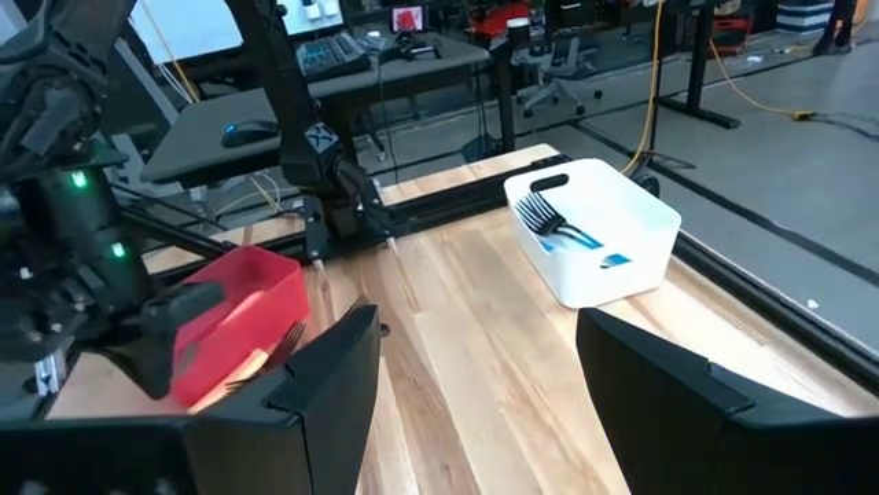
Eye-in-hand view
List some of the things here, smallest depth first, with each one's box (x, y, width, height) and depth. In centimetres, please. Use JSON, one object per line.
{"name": "white plastic bin", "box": [504, 160, 177, 148], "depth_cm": 51.6}
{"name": "metal fork", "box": [515, 192, 88, 57], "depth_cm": 59.4}
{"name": "gray desk", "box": [141, 34, 348, 153], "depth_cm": 98.3}
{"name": "office chair", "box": [512, 34, 85, 84], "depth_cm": 349.4}

